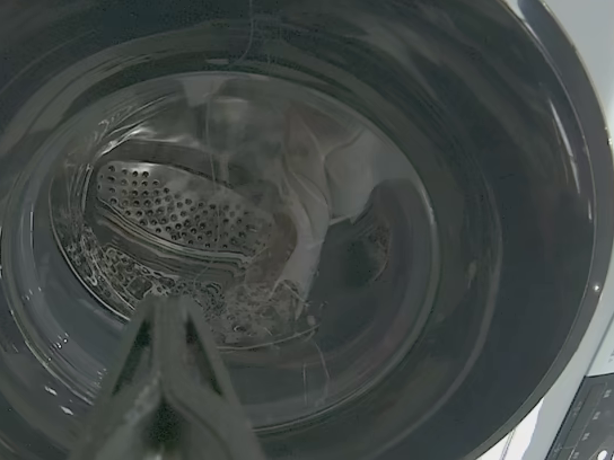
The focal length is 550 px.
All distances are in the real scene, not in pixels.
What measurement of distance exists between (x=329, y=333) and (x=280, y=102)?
7.25 inches

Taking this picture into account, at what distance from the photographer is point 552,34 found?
1.077 feet

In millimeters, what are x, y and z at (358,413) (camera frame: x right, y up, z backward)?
(42, -145, -441)

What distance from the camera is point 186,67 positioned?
0.308 m

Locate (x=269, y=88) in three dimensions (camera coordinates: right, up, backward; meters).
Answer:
(-0.022, 0.080, -0.327)

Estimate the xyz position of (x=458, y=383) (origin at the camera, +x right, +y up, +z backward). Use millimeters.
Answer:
(107, -111, -419)

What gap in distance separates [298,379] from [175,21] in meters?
0.289

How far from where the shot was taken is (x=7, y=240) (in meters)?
0.337

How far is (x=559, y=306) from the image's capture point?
385mm

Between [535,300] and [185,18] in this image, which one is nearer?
[185,18]

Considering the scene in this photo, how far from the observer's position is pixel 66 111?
303mm

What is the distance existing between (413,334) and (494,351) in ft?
0.171

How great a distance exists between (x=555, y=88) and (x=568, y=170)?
0.048 metres

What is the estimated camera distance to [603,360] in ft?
1.654

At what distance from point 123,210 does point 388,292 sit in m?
0.194

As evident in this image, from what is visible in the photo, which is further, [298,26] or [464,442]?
[464,442]

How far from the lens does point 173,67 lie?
307 mm

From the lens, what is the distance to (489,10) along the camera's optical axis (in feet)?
1.027

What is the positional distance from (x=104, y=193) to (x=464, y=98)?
225 millimetres

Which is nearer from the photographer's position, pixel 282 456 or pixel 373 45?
pixel 373 45

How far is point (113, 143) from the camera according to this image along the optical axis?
1.114 ft
